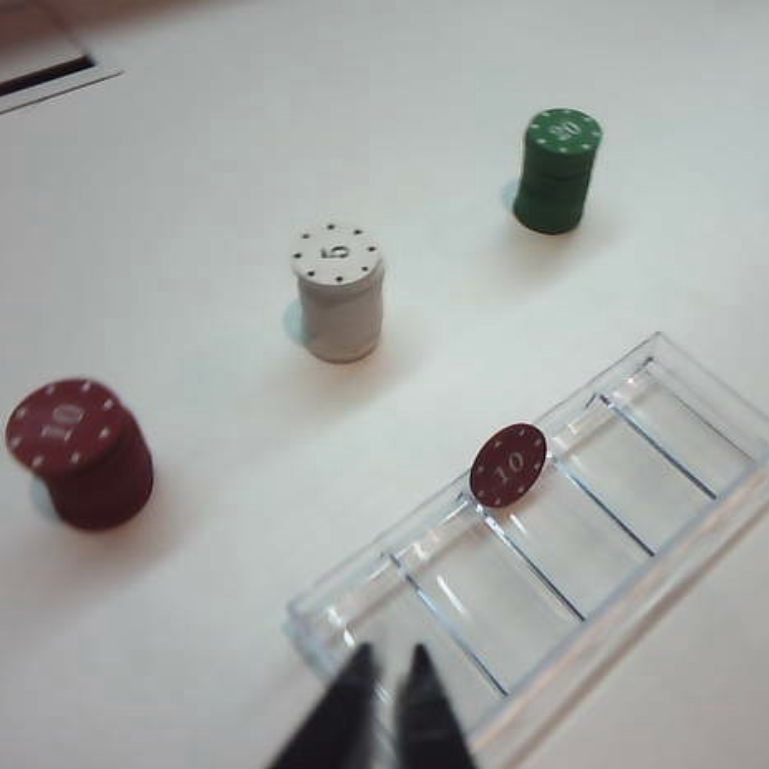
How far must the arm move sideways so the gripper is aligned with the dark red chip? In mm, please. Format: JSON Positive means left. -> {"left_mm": -27}
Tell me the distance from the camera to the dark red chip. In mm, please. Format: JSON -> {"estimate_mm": 308}
